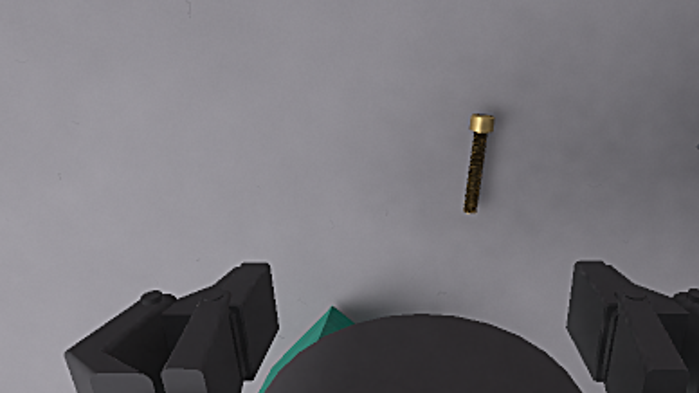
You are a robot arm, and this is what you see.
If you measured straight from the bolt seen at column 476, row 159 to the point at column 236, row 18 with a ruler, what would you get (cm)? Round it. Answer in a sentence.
Going straight from the bolt seen at column 476, row 159 to the point at column 236, row 18 covers 11 cm.

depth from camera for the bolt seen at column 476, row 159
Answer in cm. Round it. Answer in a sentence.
The camera sees the bolt seen at column 476, row 159 at a depth of 17 cm.

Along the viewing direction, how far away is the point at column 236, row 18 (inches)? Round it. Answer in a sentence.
Relative to the camera, the point at column 236, row 18 sits at a depth of 7 in.

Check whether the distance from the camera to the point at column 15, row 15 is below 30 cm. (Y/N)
Y

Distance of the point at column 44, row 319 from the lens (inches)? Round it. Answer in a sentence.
From the lens, the point at column 44, row 319 is about 9 in away.

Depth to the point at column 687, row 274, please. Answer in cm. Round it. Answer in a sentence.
The estimated depth of the point at column 687, row 274 from the camera is 17 cm.

